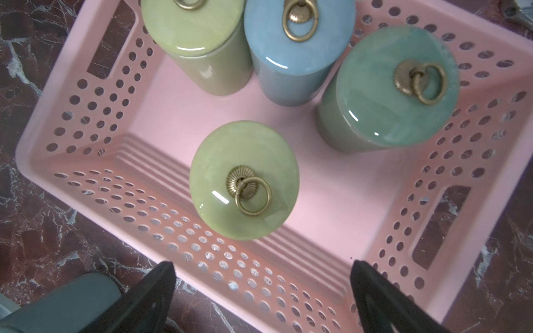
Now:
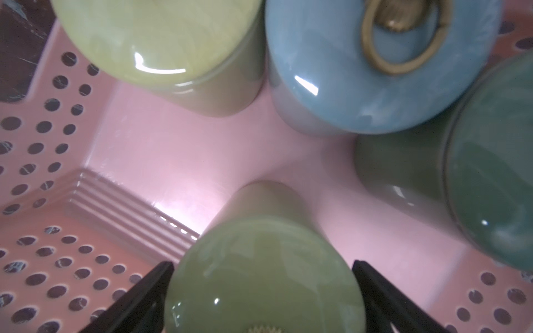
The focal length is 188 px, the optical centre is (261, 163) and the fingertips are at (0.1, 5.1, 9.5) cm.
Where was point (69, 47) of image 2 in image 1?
[133, 48]
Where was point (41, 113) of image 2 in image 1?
[114, 87]
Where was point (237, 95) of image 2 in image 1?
[233, 77]
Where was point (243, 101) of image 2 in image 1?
[237, 84]
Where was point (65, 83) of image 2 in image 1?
[128, 70]
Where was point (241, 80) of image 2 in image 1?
[235, 67]
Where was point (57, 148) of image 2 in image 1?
[117, 114]
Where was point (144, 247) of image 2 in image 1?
[167, 190]
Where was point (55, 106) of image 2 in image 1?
[121, 85]
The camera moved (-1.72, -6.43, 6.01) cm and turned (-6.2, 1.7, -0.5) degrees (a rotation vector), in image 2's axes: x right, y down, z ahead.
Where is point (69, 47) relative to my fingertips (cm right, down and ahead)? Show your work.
In image 1: (133, 48)
Lens distortion: small
With the camera's turn undone = (133, 48) rotated by (6.2, -1.7, 0.5) degrees = (115, 14)
Shift in x = 115 - 69 = 46 px
Pixels from centre = 115 - 261 = -146 px
Depth = (focal length × move right - pixels from centre × move ahead) / shift = (188 × (-1.72) - (-146) × 6.01) / 46 = (-323.36 - (-877.46)) / 46 = 554.1 / 46 = 12.0 cm
Right of the camera ≈ -12.4 cm
Down from the camera ≈ -7.0 cm
Offset = (right, down, depth) - fingertips = (-12.4, -7.0, 12.0) - (0.1, 5.1, 9.5) = (-12.5, -12.1, 2.5) cm
Between the fingers? no
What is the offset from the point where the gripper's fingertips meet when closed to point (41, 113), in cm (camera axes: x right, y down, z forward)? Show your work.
In image 1: (114, 87)
Lens distortion: small
With the camera's turn undone = (114, 87) rotated by (6.2, -1.7, 0.5) degrees = (97, 58)
Shift in x = 97 - 41 = 56 px
Pixels from centre = 97 - 261 = -164 px
Depth = (focal length × move right - pixels from centre × move ahead) / shift = (188 × (-1.72) - (-164) × 6.01) / 56 = (-323.36 - (-985.64)) / 56 = 662.28 / 56 = 11.8 cm
Right of the camera ≈ -13.9 cm
Down from the camera ≈ -3.0 cm
Offset = (right, down, depth) - fingertips = (-13.9, -3.0, 11.8) - (0.1, 5.1, 9.5) = (-14.0, -8.1, 2.3) cm
Between the fingers? no
